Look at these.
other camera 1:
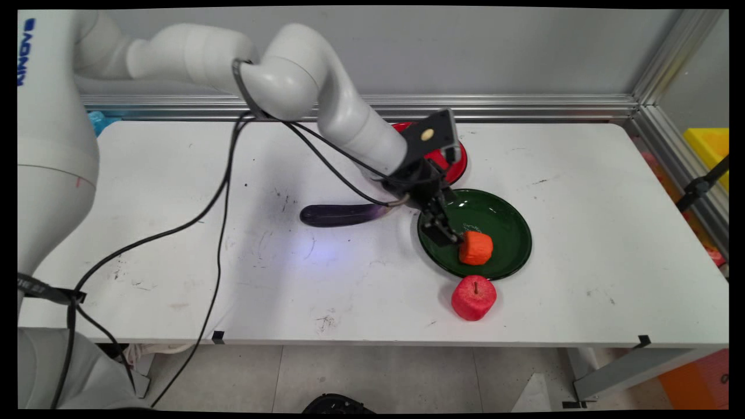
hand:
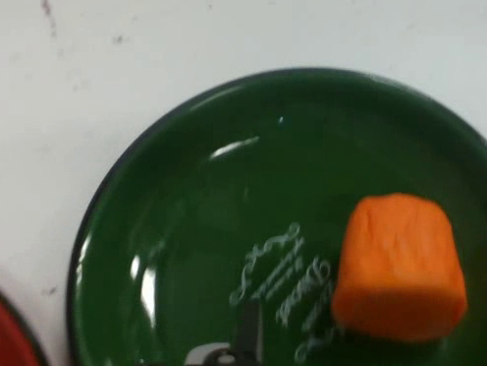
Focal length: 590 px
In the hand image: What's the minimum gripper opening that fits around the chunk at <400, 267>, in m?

0.052

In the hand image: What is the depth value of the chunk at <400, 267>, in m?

0.240

